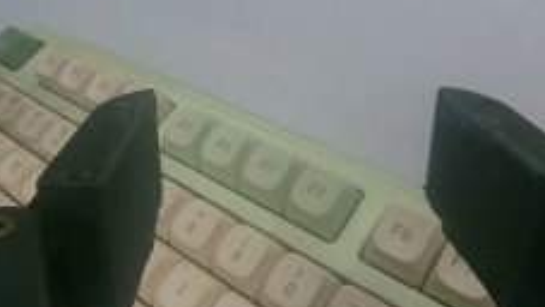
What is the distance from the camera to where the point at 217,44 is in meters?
0.275

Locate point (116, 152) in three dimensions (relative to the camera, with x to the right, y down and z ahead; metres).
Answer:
(-0.023, 0.000, 0.078)

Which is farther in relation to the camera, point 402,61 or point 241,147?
point 402,61

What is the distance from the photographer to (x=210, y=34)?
0.921 ft

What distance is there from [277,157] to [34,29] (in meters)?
0.164

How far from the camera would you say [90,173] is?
7.2 centimetres

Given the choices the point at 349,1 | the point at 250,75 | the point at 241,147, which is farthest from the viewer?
the point at 349,1

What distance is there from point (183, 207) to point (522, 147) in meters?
0.113

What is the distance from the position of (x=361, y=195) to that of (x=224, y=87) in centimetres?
11.1

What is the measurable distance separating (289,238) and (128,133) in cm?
8.8

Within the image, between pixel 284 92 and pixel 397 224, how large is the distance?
111 mm

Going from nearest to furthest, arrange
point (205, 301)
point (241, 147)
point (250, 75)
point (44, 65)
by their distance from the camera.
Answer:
point (205, 301) → point (241, 147) → point (44, 65) → point (250, 75)

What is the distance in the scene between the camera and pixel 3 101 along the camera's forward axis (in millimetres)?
224

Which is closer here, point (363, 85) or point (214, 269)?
point (214, 269)

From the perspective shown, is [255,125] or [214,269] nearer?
[214,269]

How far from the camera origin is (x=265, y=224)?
16.6 cm

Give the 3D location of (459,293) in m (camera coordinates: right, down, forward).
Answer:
(0.047, 0.035, 0.135)

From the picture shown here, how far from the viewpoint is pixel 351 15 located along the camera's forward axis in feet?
0.878

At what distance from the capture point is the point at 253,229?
0.159m

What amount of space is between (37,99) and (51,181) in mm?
174

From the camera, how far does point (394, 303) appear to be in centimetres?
14.3

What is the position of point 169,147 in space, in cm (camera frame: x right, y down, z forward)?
(-3.8, -0.2, 18.9)

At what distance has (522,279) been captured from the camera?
0.078 m
